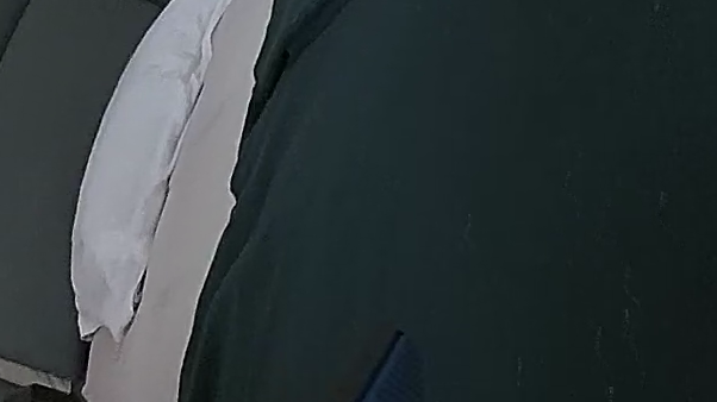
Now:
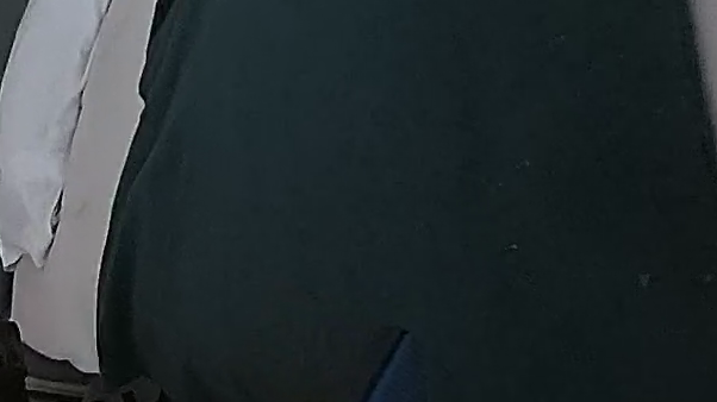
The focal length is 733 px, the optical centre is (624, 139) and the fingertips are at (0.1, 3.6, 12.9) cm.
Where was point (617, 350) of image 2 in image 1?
out of view
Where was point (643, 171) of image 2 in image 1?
out of view
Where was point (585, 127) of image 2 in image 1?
[686, 281]
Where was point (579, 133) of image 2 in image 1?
[680, 286]
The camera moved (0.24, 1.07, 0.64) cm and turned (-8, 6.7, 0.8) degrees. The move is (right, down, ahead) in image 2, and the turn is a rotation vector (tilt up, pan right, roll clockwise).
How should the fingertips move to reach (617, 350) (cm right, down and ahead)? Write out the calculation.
Same point in image 1: out of view, so can't triangulate
Estimated depth ≈ 14.1 cm
Right of the camera = (x - centre x) · depth / focal length = (617 - 624) · 14.1 / 733 = -0.1 cm
Down from the camera = (y - centre y) · depth / focal length = (350 - 139) · 14.1 / 733 = 4.1 cm
Offset = (right, down, depth) - fingertips = (-0.1, 4.1, 14.1) - (0.1, 3.6, 12.9) = (-0.2, 0.5, 1.2) cm
If I closed now, would that point be between the fingertips? maybe
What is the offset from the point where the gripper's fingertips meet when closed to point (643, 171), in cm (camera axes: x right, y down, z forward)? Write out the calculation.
Same point in image 1: out of view, so can't triangulate
Estimated depth ≈ 14.2 cm
Right of the camera = (x - centre x) · depth / focal length = (643 - 624) · 14.2 / 733 = 0.4 cm
Down from the camera = (y - centre y) · depth / focal length = (171 - 139) · 14.2 / 733 = 0.6 cm
Offset = (right, down, depth) - fingertips = (0.4, 0.6, 14.2) - (0.1, 3.6, 12.9) = (0.3, -3.0, 1.3) cm
If I closed now, would that point be between the fingertips? no
